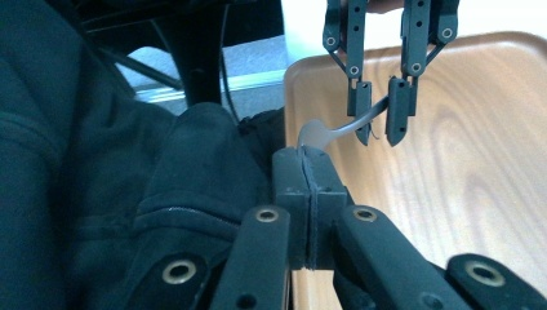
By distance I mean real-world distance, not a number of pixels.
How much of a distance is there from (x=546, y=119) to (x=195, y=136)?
0.991ft

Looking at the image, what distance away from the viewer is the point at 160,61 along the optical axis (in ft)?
4.824

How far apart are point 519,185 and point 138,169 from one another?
0.305 metres

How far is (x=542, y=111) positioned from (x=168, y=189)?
1.039 feet

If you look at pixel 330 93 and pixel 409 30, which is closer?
pixel 409 30

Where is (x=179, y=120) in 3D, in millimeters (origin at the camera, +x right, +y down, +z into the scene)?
(-95, -35, 287)

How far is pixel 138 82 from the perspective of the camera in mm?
1558

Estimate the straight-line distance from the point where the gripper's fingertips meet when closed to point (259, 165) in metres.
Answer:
0.186

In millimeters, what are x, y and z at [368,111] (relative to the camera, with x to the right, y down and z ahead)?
(59, -26, 173)

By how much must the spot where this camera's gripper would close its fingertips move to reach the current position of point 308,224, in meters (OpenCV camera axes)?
(0.002, 0.014, -0.030)

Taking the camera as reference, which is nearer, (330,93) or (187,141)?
(187,141)

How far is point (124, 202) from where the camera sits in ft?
0.741

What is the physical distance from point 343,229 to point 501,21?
39.1 centimetres

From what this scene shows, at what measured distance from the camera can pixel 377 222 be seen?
69 millimetres

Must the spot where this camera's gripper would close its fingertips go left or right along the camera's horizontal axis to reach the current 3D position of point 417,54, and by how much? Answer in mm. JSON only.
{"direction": "right", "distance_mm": 73}

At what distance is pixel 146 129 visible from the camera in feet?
0.945

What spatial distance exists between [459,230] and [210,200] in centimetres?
17.6

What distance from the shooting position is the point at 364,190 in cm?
22.5

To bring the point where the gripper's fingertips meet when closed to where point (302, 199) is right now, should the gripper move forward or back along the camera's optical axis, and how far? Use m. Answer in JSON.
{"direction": "back", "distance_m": 0.031}

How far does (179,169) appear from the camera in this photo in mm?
221

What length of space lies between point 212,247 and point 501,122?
0.853 feet

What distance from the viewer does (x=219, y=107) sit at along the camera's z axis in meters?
0.308

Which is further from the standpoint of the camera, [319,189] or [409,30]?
[409,30]

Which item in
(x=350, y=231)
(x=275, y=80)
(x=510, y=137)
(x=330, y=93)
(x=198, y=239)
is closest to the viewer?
(x=350, y=231)

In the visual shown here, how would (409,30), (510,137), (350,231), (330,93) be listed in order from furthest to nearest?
1. (330,93)
2. (510,137)
3. (409,30)
4. (350,231)

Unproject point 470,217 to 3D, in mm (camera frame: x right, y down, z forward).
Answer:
(141, 45, 199)

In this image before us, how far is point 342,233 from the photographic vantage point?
2.80 inches
